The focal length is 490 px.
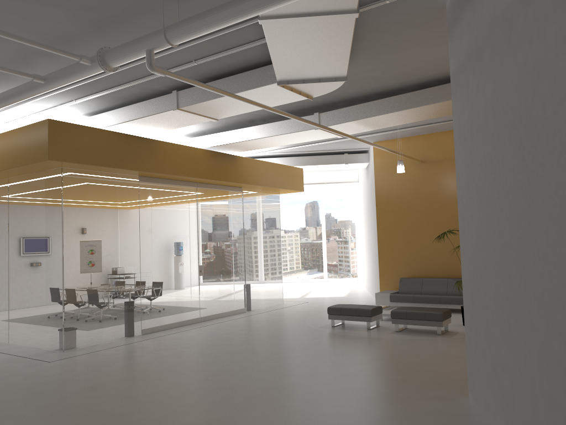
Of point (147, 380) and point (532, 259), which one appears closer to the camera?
point (532, 259)

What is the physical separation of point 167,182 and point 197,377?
5316 mm

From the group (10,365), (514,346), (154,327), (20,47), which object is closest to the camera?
(514,346)

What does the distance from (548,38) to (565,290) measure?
1.67 m

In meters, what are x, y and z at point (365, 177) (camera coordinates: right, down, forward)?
(2.74, -1.16, 16.26)

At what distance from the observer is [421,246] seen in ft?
42.3

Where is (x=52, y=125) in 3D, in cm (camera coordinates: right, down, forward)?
(-386, -145, 819)

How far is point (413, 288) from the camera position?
12508 millimetres

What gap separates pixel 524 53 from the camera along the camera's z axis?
365 centimetres

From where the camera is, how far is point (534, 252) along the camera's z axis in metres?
3.62

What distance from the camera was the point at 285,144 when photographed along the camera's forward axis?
11.2m

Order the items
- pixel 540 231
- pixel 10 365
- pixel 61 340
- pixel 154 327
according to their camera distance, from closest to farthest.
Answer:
pixel 540 231, pixel 10 365, pixel 61 340, pixel 154 327

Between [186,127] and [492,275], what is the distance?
830cm

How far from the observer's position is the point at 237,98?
669 cm

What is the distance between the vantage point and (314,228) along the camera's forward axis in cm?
2182

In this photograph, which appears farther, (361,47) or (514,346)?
(361,47)

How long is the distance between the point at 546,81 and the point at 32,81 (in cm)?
628

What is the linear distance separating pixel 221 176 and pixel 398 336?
544 centimetres

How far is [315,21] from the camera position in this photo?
5.18m

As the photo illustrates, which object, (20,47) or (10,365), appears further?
(10,365)

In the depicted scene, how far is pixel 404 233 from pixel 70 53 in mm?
9708

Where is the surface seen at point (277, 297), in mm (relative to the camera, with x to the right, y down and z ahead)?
(-166, 2448, 14053)

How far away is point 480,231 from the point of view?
4.83 m
